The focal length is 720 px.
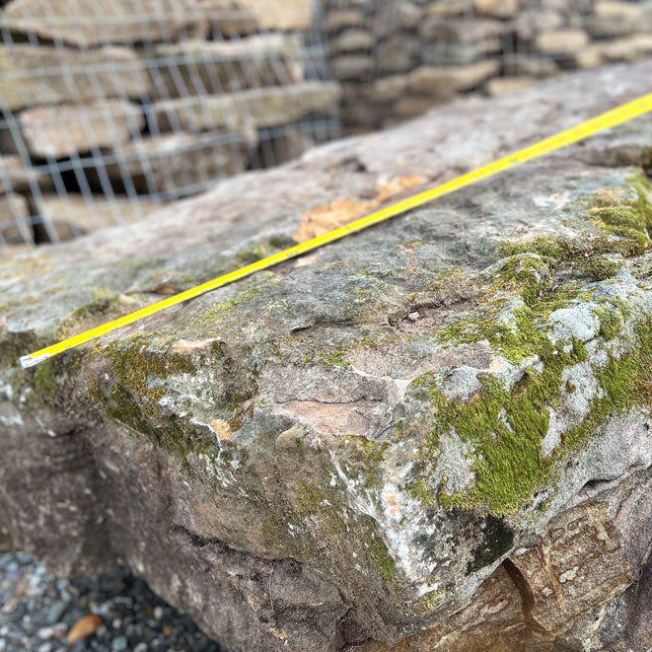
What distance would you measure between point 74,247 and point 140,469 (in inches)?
48.7

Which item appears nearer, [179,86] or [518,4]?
[179,86]

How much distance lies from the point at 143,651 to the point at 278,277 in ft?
4.55

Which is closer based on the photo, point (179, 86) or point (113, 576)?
point (113, 576)

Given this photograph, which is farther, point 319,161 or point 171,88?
point 171,88

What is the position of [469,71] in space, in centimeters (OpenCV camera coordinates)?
(125, -223, 624)

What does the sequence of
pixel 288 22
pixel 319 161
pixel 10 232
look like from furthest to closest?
pixel 288 22
pixel 10 232
pixel 319 161

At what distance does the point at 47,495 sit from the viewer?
7.21 ft

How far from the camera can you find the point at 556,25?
6408mm

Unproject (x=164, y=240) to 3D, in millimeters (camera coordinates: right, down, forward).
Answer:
(-592, -314, 2630)

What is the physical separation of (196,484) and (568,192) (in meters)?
1.37

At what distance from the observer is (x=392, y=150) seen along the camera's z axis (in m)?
3.09

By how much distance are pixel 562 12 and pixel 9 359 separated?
6.09m

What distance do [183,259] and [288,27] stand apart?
3.59 meters

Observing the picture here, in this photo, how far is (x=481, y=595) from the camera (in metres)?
1.61

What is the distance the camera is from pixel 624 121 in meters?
2.63

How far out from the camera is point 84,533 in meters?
2.20

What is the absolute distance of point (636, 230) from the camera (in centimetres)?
189

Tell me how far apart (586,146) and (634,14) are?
519 centimetres

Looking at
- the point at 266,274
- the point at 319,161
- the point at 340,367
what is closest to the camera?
the point at 340,367

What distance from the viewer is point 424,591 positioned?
4.49ft

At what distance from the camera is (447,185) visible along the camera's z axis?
7.93ft

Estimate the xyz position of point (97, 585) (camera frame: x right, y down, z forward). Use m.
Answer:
(-0.86, 0.98, 2.72)
